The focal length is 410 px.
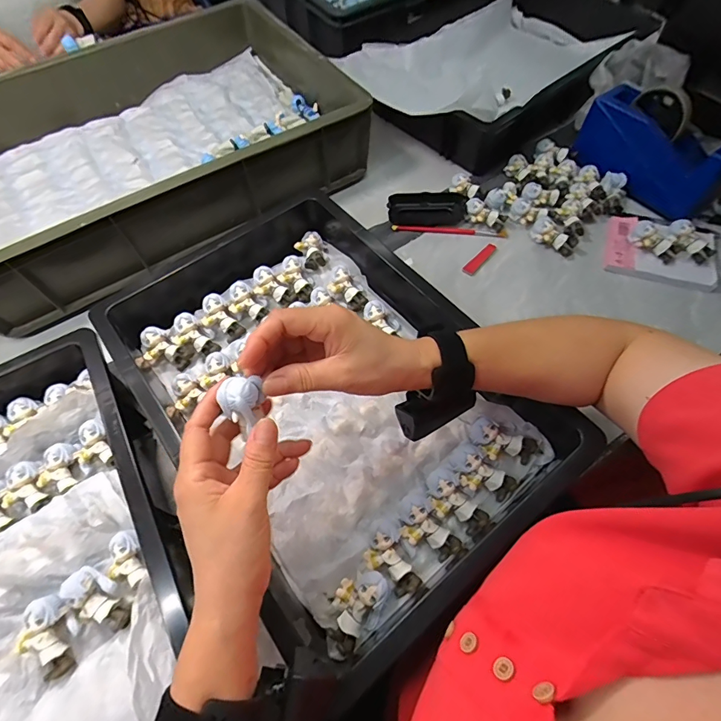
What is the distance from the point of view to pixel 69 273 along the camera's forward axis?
52.0 centimetres

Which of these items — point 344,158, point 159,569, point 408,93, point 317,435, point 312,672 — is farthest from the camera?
point 344,158

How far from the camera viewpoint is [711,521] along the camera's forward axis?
189 mm

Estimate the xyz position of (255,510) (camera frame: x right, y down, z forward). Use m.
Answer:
(-0.064, 0.091, 0.248)

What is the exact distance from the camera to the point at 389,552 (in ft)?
1.162

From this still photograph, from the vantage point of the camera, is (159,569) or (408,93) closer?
(159,569)

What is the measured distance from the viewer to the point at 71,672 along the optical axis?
332 millimetres

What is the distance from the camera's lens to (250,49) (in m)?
0.724

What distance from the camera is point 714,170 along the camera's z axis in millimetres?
451

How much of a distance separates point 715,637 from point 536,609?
0.090 m

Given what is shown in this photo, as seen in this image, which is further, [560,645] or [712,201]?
[712,201]

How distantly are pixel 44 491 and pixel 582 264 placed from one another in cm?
64.8

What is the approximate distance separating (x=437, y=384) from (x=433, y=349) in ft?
0.090

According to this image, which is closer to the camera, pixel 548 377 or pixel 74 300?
pixel 548 377

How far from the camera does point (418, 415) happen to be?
0.343m

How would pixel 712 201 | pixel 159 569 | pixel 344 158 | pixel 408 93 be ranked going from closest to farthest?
pixel 159 569 < pixel 712 201 < pixel 408 93 < pixel 344 158

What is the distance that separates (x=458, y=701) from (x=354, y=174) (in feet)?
2.067

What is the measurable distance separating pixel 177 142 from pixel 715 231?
75.7cm

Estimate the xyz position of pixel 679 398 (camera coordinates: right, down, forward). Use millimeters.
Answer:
(208, 25, 266)

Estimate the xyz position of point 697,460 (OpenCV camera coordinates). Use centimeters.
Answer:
(19.8, 5.9, 24.0)

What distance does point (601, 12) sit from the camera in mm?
545

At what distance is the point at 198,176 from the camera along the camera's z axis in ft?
1.776

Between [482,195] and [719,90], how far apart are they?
0.255 meters
